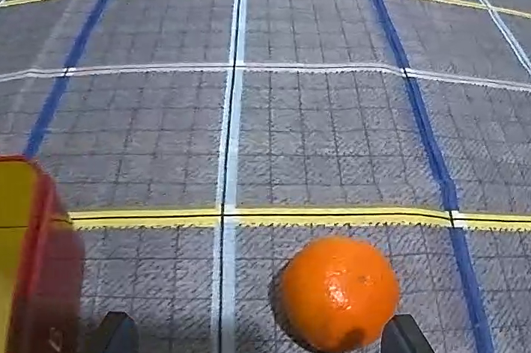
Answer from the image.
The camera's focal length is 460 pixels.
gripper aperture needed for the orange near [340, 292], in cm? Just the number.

4.0

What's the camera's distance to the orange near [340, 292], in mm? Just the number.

144

